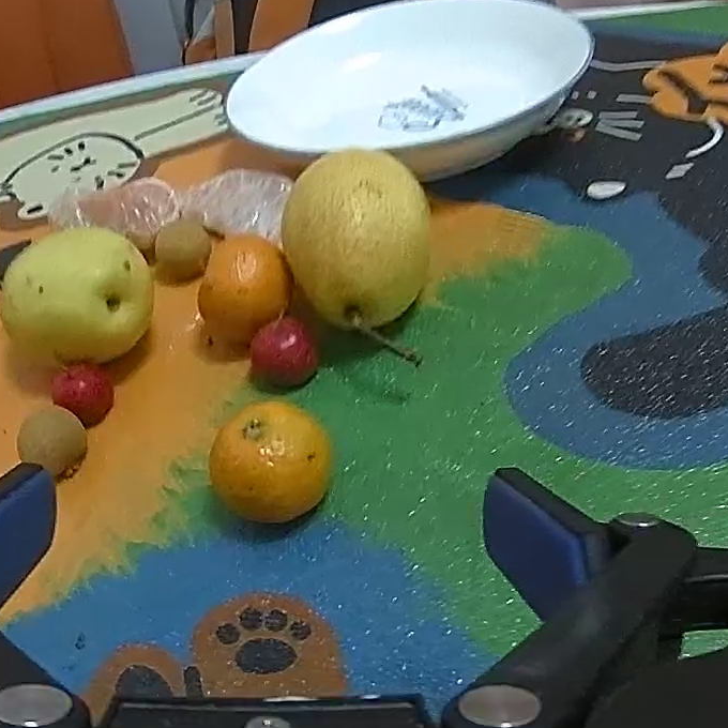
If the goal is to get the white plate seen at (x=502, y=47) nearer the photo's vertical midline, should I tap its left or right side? right
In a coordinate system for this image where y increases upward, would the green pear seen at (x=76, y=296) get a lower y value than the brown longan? no
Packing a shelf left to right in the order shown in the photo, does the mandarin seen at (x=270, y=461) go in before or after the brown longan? after
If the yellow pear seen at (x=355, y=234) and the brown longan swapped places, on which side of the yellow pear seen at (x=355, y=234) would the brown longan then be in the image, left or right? right
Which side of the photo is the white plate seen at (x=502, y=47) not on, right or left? left
